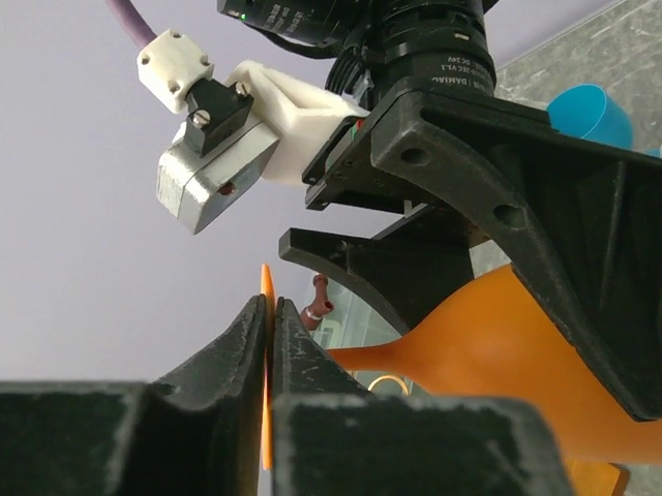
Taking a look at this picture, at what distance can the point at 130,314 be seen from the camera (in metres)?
0.711

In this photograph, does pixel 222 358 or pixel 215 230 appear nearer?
pixel 222 358

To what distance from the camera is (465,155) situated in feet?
0.406

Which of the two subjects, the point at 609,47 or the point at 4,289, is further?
the point at 609,47

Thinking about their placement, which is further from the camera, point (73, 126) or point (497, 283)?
point (73, 126)

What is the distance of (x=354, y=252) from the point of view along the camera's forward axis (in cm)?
21.3

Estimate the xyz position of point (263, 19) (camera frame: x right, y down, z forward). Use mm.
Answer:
(-28, -96, 185)

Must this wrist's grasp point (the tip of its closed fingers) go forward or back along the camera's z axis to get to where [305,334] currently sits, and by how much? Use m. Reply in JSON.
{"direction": "back", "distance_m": 0.043}

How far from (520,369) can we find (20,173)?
742mm

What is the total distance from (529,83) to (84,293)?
34.68 inches

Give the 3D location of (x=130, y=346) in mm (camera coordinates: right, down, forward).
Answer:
(-330, 163, 707)

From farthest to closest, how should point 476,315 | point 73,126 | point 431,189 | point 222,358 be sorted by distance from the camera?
point 73,126 > point 476,315 > point 431,189 > point 222,358

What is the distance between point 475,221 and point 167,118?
2.391 feet

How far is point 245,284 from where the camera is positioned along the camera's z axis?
82.5cm

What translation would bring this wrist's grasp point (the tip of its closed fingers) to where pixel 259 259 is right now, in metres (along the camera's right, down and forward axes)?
(-0.119, 0.004, 0.698)

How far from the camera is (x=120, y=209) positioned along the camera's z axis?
0.713 meters

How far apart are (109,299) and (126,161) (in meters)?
0.231

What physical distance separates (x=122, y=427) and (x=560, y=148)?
140 millimetres

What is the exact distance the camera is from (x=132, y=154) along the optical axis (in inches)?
28.62

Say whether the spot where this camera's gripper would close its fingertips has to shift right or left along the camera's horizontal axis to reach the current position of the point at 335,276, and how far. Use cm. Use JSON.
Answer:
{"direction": "right", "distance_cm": 2.1}

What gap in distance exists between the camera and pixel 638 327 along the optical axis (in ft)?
0.482

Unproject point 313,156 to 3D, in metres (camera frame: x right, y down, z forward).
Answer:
(-0.007, -0.037, 0.180)

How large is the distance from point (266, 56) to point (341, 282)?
2.496 feet

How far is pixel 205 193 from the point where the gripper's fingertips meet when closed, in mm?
44

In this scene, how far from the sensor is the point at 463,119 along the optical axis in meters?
0.123

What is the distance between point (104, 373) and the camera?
68.3 cm

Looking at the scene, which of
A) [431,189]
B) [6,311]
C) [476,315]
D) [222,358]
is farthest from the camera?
[6,311]
